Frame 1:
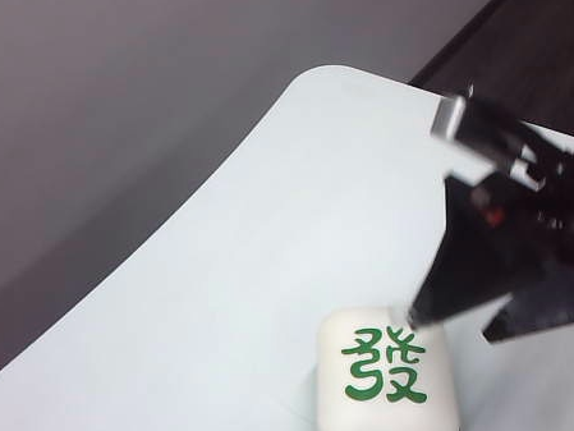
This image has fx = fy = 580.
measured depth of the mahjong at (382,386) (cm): 35
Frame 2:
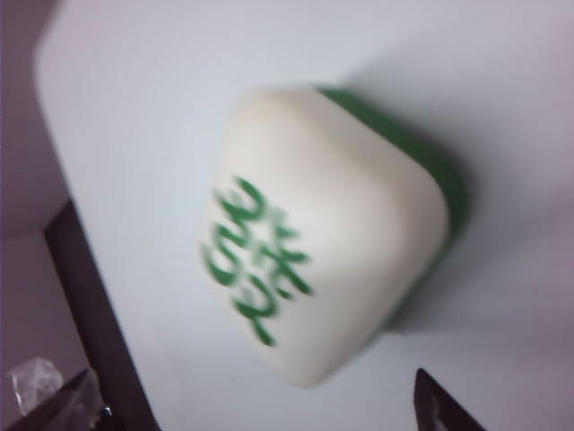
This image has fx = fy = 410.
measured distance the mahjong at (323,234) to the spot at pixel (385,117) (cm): 7
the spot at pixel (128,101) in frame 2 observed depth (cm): 33
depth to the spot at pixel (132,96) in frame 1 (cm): 88
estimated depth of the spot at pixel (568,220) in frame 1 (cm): 26
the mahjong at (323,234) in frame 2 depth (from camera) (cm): 12
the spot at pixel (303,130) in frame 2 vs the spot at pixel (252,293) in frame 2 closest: spot at pixel (303,130) in frame 2
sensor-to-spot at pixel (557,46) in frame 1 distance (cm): 162
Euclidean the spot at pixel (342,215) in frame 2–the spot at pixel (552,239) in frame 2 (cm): 7
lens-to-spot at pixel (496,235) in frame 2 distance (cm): 14
